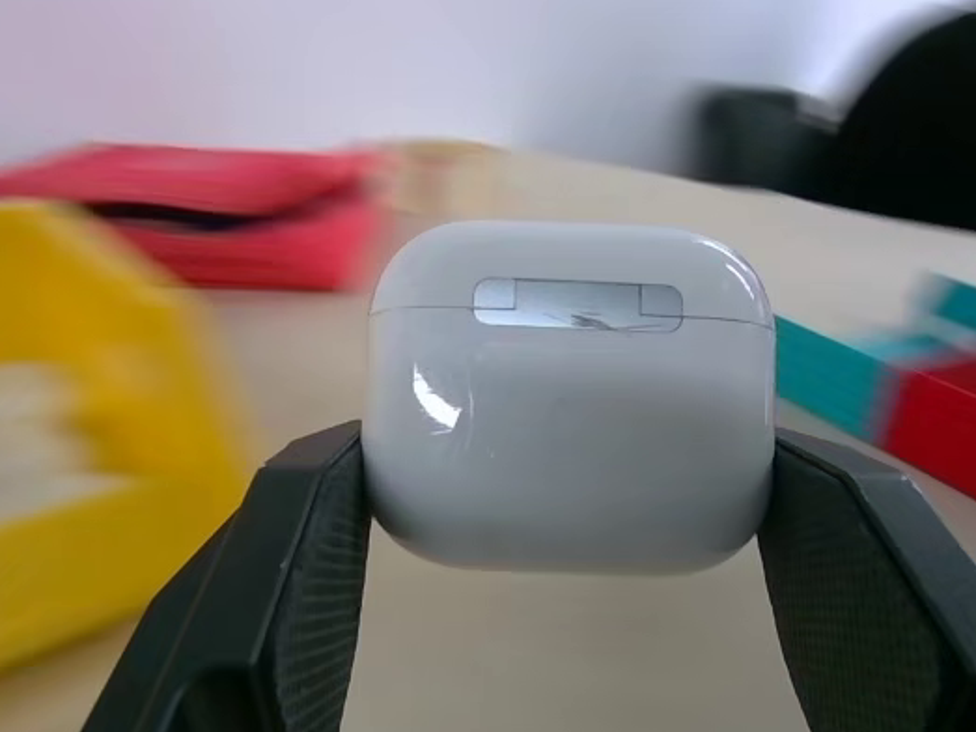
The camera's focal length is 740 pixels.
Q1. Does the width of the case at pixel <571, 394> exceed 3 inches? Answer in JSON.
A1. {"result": false}

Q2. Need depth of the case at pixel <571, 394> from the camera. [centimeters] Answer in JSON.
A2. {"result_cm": 8.6}

